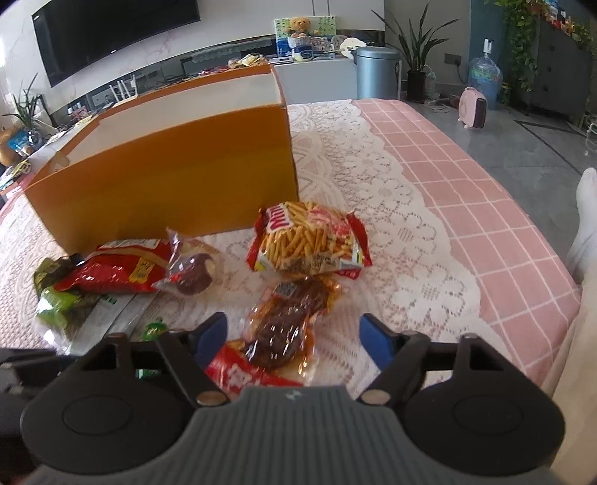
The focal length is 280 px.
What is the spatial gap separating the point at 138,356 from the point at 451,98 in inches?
88.25

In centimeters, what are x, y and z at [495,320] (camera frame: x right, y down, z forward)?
(16.0, 5.5, 17.6)

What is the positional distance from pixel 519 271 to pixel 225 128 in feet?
0.950

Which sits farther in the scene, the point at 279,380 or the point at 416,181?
the point at 416,181

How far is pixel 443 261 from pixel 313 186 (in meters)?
0.161

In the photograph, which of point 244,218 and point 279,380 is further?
point 244,218

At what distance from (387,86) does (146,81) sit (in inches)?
60.72

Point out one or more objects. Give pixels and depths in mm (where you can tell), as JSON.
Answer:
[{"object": "lace cloth", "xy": [373, 209]}, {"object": "pink checked cloth", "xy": [484, 209], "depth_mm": 262}]

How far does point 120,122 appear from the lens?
0.346 m

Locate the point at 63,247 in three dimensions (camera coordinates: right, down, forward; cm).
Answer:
(-28.1, -0.5, 25.5)

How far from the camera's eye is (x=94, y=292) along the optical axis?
20.5 centimetres

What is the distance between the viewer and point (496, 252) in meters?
0.221

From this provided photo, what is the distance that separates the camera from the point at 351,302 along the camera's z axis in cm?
20.6

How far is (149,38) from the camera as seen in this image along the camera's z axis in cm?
122.7

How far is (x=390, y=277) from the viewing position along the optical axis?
0.714 ft

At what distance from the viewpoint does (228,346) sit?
0.587 feet

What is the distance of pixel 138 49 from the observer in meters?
1.267

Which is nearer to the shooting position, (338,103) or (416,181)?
(416,181)
